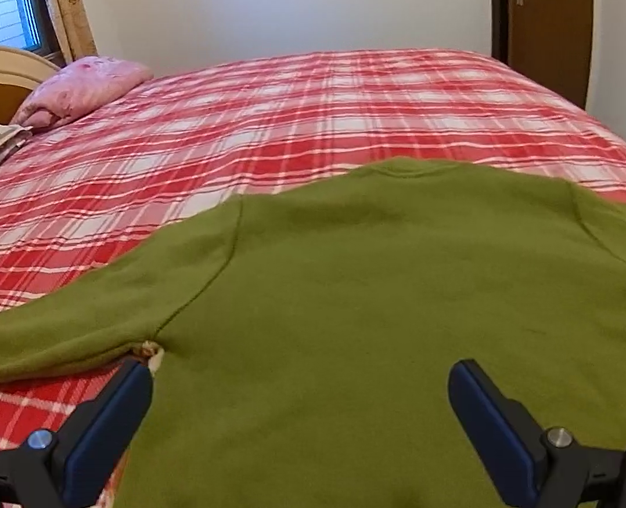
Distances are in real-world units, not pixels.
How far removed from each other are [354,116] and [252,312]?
40.3 cm

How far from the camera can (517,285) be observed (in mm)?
229

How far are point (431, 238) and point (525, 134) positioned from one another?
13.35 inches

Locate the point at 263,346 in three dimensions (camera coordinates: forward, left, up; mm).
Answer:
(212, 30, -57)

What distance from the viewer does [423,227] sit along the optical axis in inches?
11.44

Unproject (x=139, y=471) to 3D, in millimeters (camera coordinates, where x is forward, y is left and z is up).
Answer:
(148, 92, -117)

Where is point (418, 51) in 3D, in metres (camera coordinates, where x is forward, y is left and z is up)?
(1.083, -0.385, 0.725)

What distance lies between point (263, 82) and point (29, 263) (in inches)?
28.18

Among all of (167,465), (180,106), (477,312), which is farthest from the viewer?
(180,106)

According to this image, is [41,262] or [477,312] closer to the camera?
[477,312]

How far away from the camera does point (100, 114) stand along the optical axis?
0.912 m

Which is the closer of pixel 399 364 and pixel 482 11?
pixel 399 364

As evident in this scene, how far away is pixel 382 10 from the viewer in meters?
1.781

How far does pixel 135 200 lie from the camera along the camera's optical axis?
1.374ft

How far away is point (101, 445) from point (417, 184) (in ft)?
1.065

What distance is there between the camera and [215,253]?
0.938 ft

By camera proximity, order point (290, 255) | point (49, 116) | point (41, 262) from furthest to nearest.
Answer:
point (49, 116)
point (41, 262)
point (290, 255)

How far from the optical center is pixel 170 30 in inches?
71.51

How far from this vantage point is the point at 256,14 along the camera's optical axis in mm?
1796

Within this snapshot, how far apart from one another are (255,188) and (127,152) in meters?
0.346

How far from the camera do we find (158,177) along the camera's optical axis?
18.20 inches

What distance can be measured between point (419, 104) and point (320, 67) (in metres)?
0.476

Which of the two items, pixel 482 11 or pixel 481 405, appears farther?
pixel 482 11
